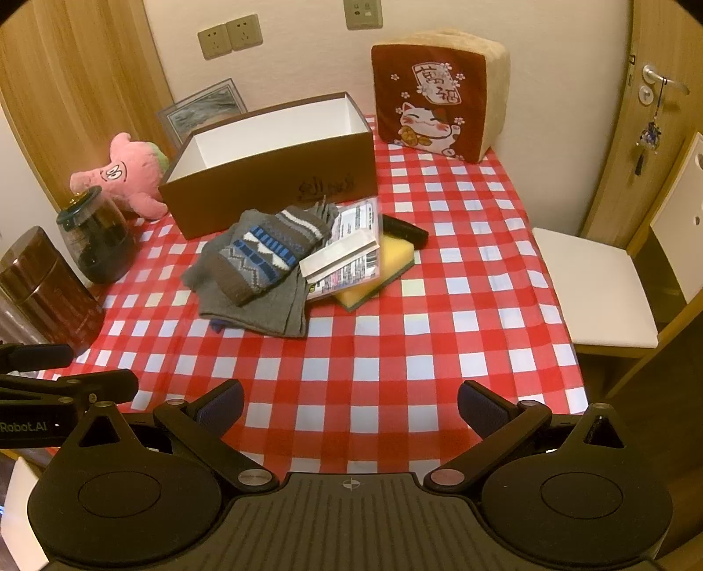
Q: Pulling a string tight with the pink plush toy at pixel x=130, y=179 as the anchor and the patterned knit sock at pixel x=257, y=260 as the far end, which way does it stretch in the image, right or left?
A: right
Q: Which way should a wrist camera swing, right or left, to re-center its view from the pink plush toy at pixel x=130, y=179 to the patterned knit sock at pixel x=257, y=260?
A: right
